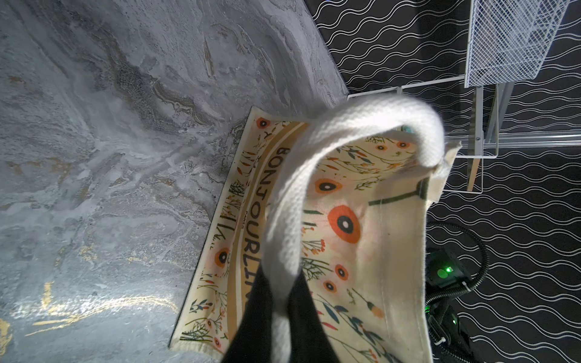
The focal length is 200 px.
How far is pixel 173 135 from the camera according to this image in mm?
276

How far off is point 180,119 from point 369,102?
0.276 m

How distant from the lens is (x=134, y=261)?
0.780 feet

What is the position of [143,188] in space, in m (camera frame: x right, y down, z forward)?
(-0.173, 0.020, 0.248)

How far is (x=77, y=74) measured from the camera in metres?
0.208

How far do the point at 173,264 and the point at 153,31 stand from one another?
286 millimetres

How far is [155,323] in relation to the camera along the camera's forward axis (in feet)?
0.821

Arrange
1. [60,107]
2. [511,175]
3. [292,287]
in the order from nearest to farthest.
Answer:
1. [292,287]
2. [60,107]
3. [511,175]

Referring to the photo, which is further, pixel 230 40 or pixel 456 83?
pixel 456 83

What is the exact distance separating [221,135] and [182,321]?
25.3 centimetres

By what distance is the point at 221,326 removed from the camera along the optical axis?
0.287 meters

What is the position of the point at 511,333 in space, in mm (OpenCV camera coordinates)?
(675, 452, 603)

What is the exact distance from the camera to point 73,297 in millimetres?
201

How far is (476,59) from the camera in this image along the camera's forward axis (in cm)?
39.4

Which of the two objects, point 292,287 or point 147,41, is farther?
point 147,41

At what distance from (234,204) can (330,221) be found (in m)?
0.203

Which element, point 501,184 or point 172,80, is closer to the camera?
point 172,80

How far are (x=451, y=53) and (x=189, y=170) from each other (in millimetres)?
696

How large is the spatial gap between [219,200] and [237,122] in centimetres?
12.8

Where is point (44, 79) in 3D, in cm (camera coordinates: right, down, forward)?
(-22.8, -8.1, 19.1)

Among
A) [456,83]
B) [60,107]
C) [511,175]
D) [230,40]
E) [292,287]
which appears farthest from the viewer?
[511,175]

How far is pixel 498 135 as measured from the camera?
0.748 m

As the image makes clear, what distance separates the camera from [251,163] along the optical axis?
37.0 cm
